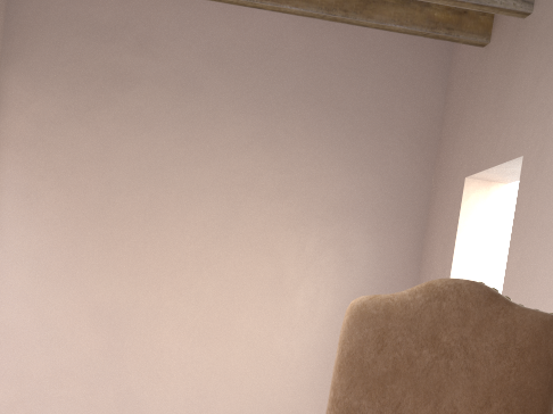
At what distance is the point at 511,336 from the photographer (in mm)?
2039

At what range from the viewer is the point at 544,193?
461cm

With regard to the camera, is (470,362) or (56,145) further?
(56,145)

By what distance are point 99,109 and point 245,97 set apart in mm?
826

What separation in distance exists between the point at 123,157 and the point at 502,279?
153 inches

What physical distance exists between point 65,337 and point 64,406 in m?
0.40

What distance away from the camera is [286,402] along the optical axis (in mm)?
5996

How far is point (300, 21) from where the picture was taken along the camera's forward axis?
623 centimetres

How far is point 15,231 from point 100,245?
481 mm

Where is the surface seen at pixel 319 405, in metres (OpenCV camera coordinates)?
(0.26, 1.16, 6.03)

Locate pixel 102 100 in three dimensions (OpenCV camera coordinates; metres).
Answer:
(-0.97, -0.58, 6.00)

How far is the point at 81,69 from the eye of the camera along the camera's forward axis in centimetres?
599

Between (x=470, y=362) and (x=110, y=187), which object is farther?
(x=110, y=187)

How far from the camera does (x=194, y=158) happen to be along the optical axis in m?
6.05

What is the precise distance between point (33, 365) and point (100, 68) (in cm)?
170

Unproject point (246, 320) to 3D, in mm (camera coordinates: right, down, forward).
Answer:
(-173, 650, 6005)

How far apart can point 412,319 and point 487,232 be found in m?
3.64

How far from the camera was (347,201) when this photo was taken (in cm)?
617

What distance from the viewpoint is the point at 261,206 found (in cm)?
609

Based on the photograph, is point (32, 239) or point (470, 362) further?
point (32, 239)

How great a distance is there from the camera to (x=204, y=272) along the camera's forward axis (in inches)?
236
